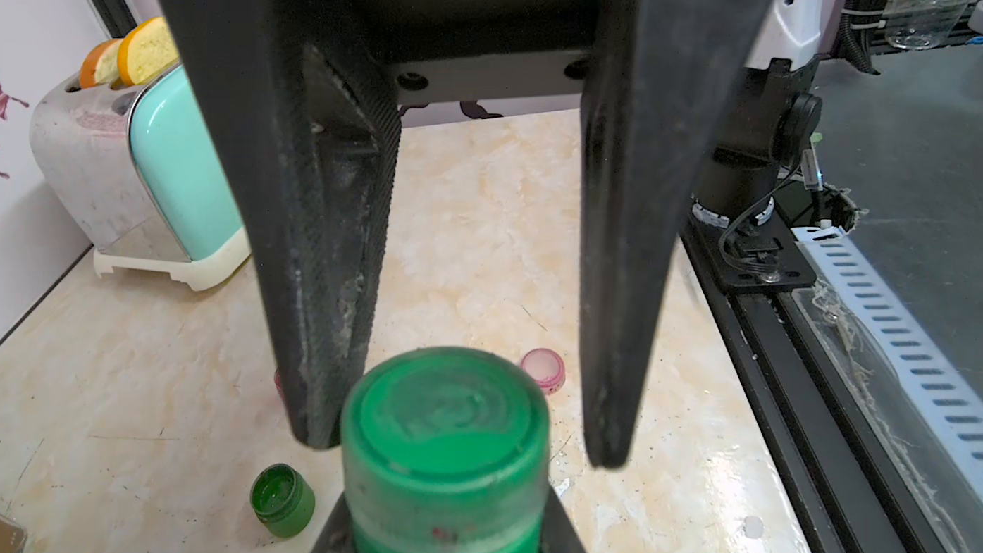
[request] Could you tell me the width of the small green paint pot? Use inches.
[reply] 1.7 inches
